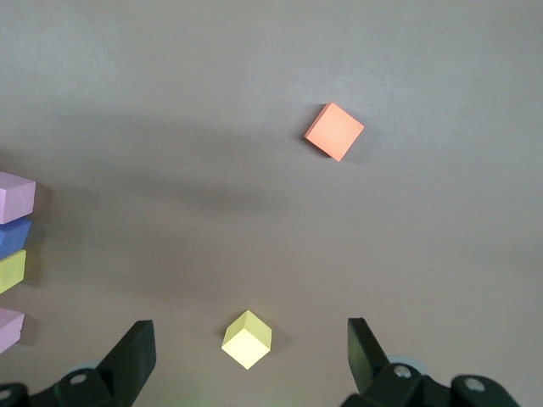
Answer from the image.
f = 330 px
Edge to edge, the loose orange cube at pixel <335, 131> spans 6.4 centimeters.
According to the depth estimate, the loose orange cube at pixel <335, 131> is 47.1 centimeters from the camera.
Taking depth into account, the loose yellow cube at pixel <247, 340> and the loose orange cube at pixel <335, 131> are 37.8 centimeters apart.
